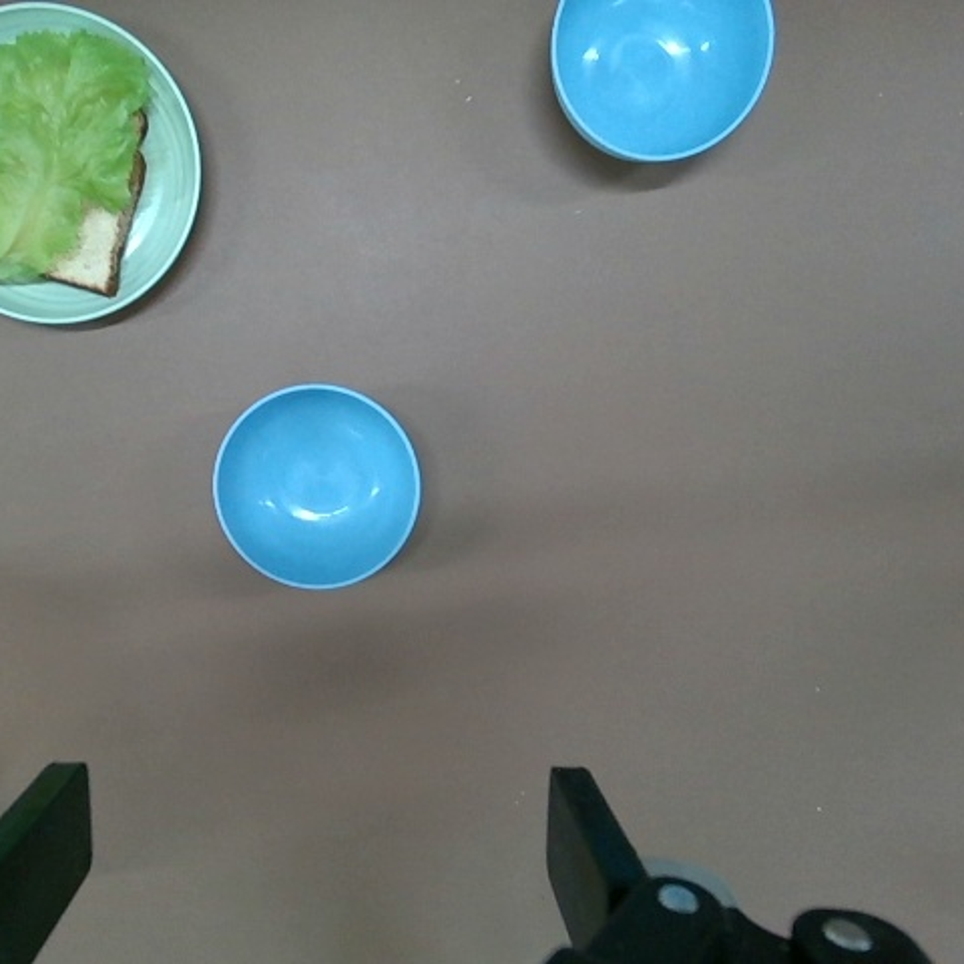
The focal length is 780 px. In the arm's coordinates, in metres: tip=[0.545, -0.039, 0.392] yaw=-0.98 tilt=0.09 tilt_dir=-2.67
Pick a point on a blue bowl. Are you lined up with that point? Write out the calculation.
Blue bowl: pixel (314, 470)
Where the gripper would land: (363, 478)
Offset right in the picture ≈ -0.034 m
Offset up in the picture ≈ 0.006 m
Picture right, in the arm's axes = (cos(yaw), sin(yaw)) = (cos(-0.98), sin(-0.98)) = (0.557, -0.830)
Picture up, in the arm's axes = (-sin(yaw), cos(yaw)) = (0.830, 0.557)
Move = offset right × picture right + offset up × picture up = -0.034 × (0.557, -0.830) + 0.006 × (0.830, 0.557) = (-0.014, 0.032) m
New position = tip + move = (0.545, -0.039) + (-0.014, 0.032) = (0.531, -0.007) m
Distance to move = √((-0.014)² + 0.032²) = 0.035 m
Lined up (within 0.02 m)? 0.035 ≥ 0.02, so no
